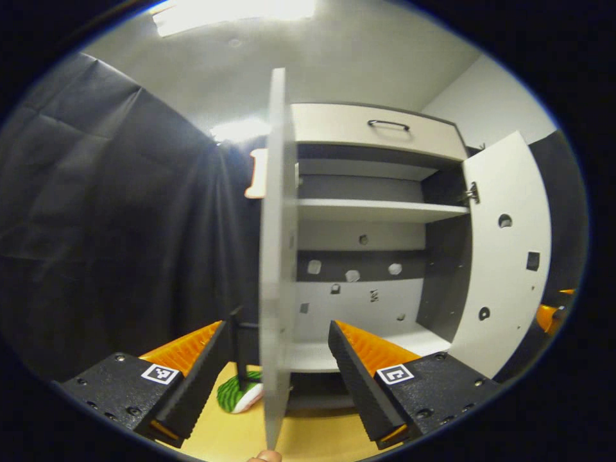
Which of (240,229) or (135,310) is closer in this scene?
(135,310)

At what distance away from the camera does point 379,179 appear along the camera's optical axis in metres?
0.663

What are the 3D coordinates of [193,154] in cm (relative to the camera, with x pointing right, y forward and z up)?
(-47.4, 71.8, 37.4)

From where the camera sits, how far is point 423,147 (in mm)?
419

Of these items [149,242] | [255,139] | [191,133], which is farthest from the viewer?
[255,139]

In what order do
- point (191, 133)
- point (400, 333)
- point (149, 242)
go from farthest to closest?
point (191, 133), point (400, 333), point (149, 242)

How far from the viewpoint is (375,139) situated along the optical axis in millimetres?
418

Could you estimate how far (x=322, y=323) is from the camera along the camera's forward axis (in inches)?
24.69

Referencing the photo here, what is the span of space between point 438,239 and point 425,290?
21.0 cm

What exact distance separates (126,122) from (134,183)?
23.5 cm

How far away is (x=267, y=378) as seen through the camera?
141mm

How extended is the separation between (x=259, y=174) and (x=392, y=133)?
0.646 metres

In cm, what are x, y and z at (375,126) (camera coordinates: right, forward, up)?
(17.3, 42.5, 28.6)

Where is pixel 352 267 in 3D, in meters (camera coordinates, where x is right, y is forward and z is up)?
(0.146, 0.643, -0.133)

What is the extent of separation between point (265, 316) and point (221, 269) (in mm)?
796

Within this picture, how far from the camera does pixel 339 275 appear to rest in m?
0.641

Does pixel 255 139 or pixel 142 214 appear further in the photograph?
pixel 255 139

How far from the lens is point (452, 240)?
0.499 metres

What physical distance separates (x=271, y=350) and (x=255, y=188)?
83.8 cm

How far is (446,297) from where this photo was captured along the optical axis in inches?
19.39

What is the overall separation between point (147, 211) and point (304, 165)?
50.2 centimetres

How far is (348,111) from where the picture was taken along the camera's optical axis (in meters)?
0.432
